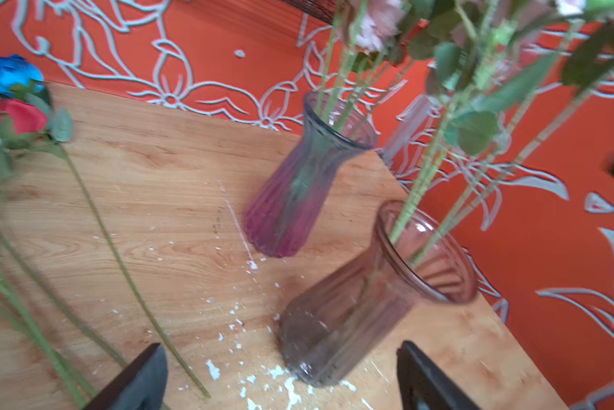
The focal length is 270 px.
What's the left-right separation from the fingertips to the purple vase near (282,213)?
right: 0.7 cm
How far do I need to slide sideways to line up with the green stem near (66,156)?
left: 30.5 cm
How far does the hand have to reach forward to get level with the green stem near (66,156)?
roughly 31.2 cm
if the hand moves 20 cm straight ahead, does it still fall short of the purple vase near (282,213)
Write 1 for yes and 0 for no.
1
